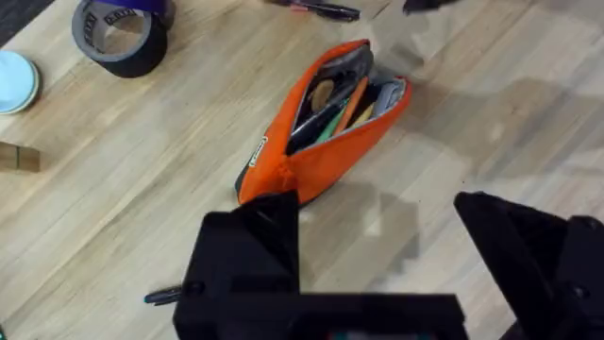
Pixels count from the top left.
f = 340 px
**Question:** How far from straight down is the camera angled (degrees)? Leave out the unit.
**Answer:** 7

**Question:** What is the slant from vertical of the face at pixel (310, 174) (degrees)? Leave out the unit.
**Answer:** 36

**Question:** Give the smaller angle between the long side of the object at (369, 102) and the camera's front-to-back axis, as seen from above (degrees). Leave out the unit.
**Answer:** 39

